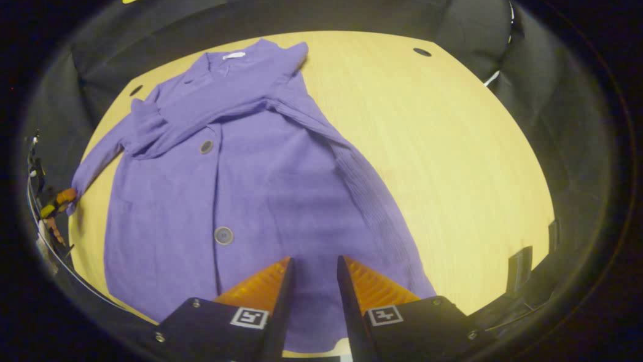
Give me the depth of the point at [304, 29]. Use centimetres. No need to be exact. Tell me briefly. The point at [304, 29] lies at roughly 42 cm from the camera.
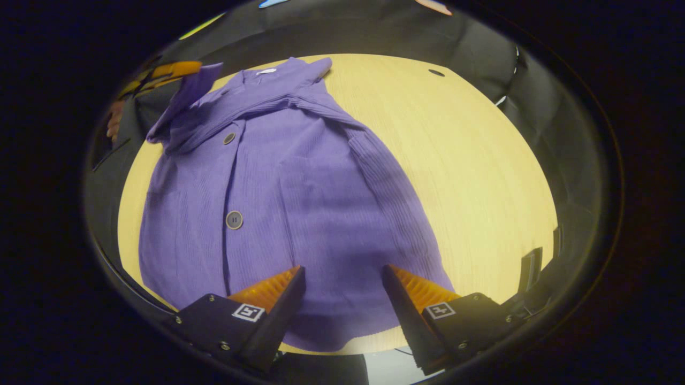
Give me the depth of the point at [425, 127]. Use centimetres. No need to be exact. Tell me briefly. The point at [425, 127] lies at roughly 21 cm from the camera.
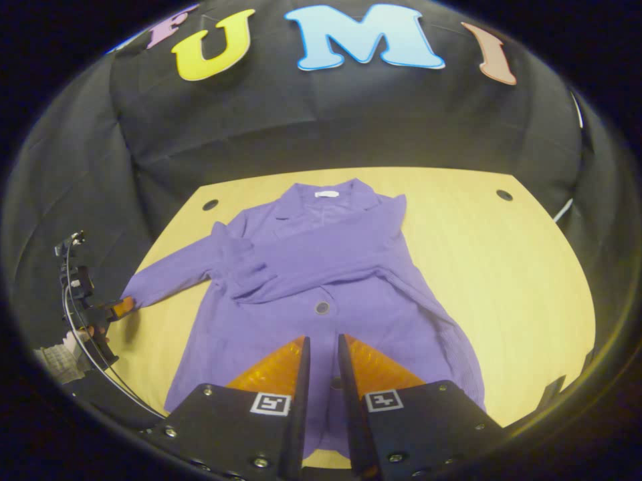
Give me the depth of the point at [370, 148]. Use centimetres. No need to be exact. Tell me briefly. The point at [370, 148] lies at roughly 54 cm from the camera.
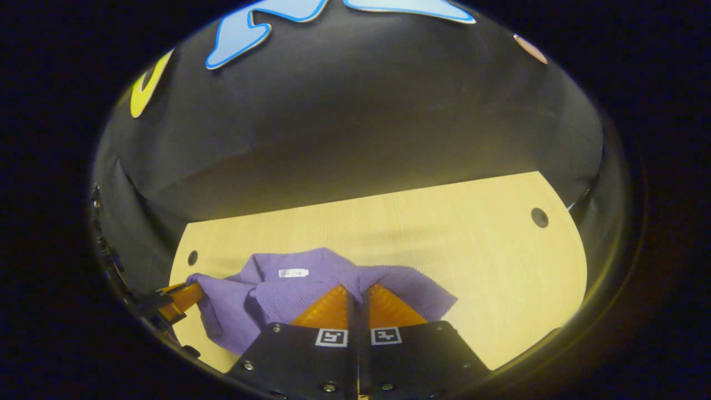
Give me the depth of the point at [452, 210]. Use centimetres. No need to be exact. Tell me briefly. The point at [452, 210] lies at roughly 30 cm from the camera.
